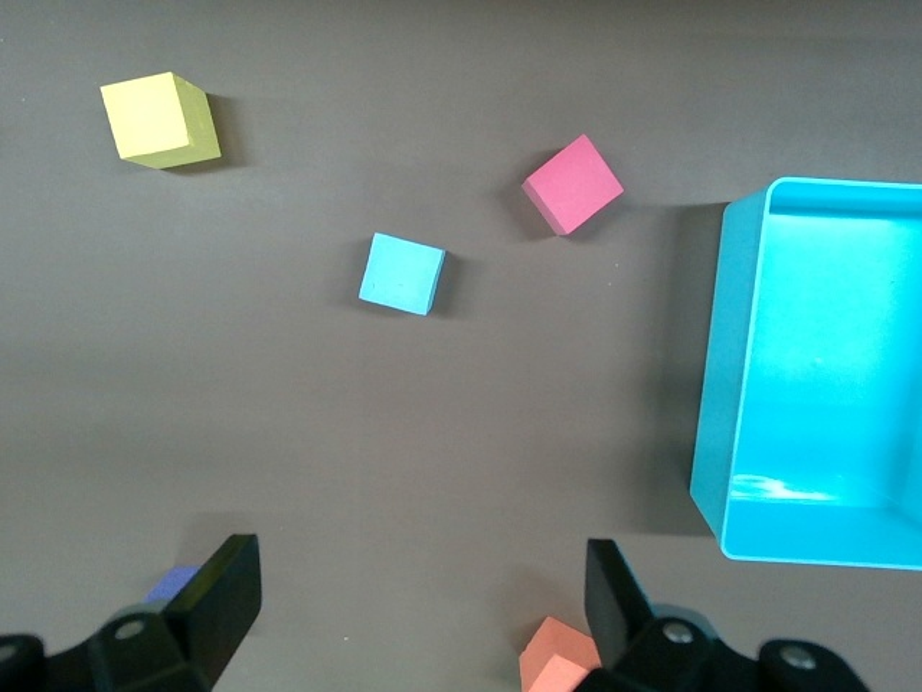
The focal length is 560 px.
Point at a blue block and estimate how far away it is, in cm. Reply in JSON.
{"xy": [401, 273], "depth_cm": 48.7}
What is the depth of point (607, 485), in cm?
57.5
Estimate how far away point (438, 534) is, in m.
0.590
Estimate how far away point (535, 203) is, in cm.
51.8
